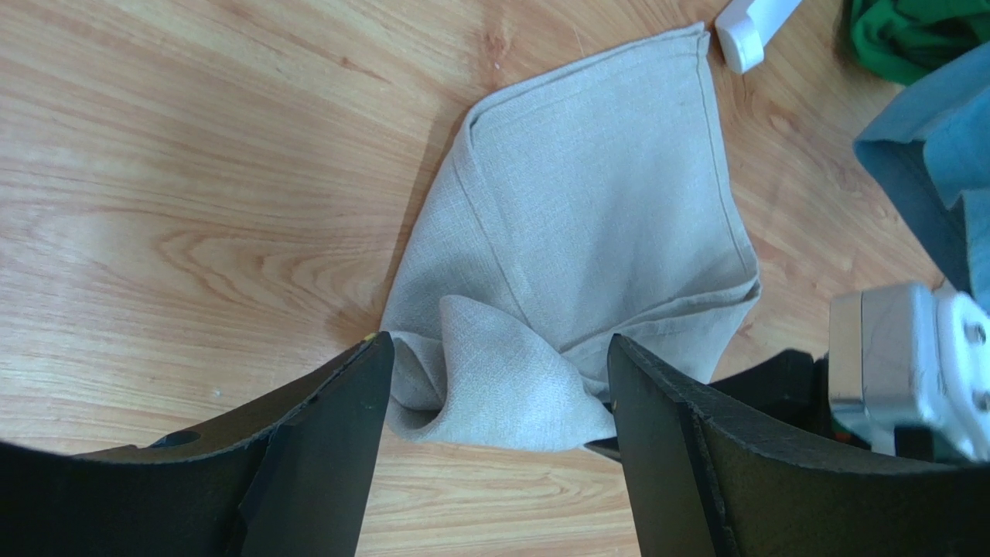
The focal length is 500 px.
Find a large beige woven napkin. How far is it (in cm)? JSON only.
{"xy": [578, 242], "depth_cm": 27.0}
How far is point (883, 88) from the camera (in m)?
0.467
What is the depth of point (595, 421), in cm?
24.7
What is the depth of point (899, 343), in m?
0.137
